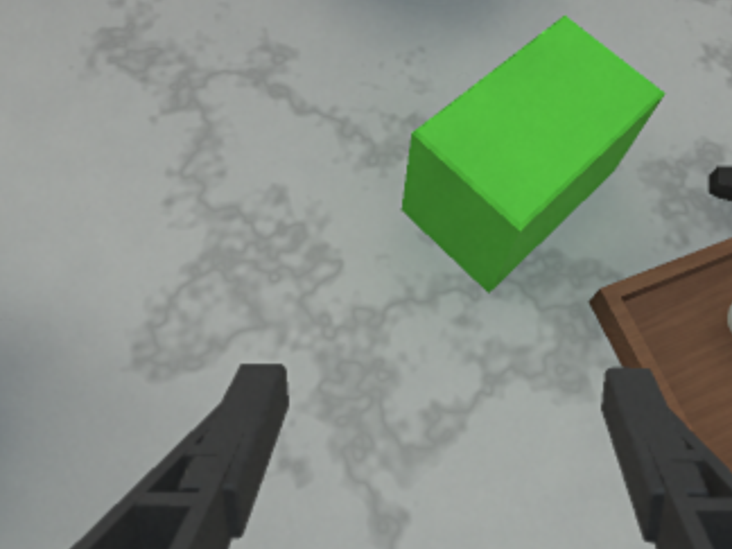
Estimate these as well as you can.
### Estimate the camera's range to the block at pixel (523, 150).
23 cm

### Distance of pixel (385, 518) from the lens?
24 cm

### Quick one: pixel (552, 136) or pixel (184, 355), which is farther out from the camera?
pixel (184, 355)

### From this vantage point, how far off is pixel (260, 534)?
24 cm

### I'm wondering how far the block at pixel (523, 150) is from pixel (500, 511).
13 cm

